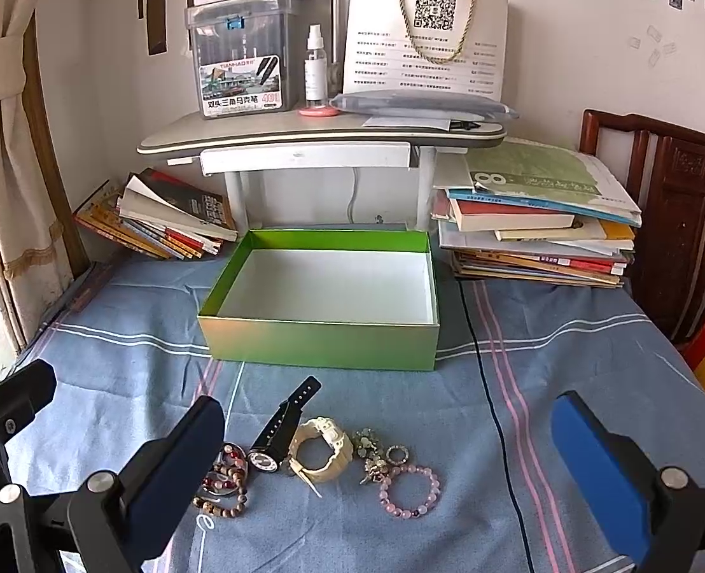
Operator: Which is the more distant of the black watch @ (281, 426) and the open green box @ (326, 346)?
(a) the open green box (b) the black watch
Robot: (a)
Operator: Tell me how far into the scene the small grey shelf @ (319, 136) sits, measured from the camera.
(a) 41.9 centimetres (b) 68.4 centimetres
Robot: (a)
Operator: what is distance of the point at (192, 209) to the camera
(a) 45.5 centimetres (b) 65.2 centimetres
Robot: (b)
